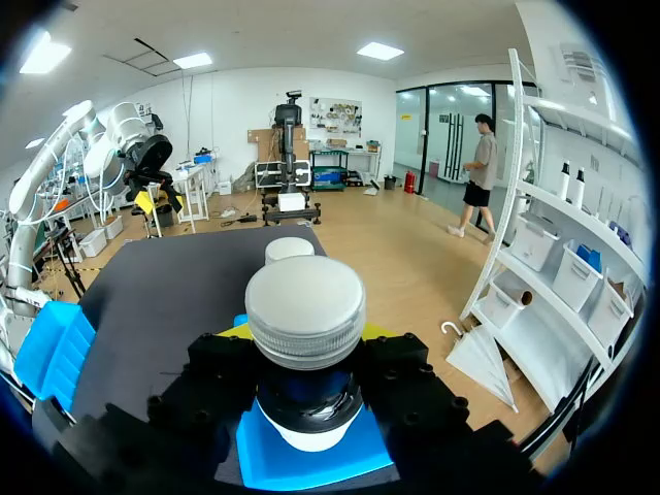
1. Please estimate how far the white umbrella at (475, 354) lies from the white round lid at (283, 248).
about 132.1 centimeters
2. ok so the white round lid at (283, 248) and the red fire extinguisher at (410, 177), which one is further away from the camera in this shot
the red fire extinguisher
